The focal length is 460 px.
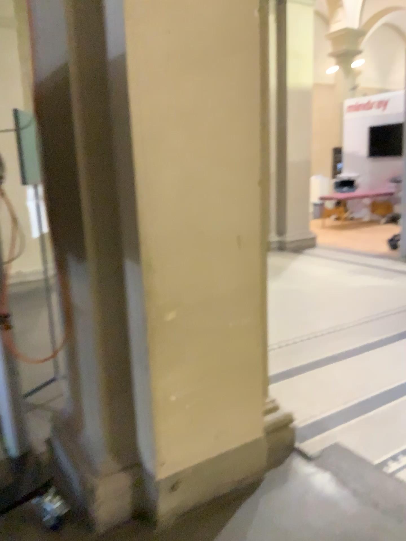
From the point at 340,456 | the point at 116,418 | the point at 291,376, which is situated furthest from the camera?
the point at 291,376

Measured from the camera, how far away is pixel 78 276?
6.63 ft

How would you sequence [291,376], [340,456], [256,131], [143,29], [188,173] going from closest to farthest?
[143,29] < [188,173] < [256,131] < [340,456] < [291,376]

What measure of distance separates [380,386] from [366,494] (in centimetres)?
105

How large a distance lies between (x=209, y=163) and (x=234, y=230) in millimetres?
300

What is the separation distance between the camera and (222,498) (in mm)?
2053

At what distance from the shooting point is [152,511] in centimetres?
192

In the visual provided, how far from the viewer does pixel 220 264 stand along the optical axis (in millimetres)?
1896

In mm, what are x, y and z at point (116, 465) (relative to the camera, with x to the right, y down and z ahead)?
(-374, 874, 1995)

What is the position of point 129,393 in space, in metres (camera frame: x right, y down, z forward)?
(-0.32, 0.56, 1.99)

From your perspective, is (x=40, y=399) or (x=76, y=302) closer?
(x=76, y=302)

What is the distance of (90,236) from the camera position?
1.80 m

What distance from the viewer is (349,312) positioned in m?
4.48

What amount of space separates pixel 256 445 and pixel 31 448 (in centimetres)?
104

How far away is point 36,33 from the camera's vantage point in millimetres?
1896

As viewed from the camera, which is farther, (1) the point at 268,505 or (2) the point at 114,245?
(1) the point at 268,505

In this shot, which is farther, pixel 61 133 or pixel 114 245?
pixel 61 133

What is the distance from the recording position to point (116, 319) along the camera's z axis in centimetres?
189

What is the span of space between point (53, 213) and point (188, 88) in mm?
887

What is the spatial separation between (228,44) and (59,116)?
747 mm

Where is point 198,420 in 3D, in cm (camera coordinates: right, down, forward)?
(-1, 67, 196)

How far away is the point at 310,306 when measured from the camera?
15.5 feet

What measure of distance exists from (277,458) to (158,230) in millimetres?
1334
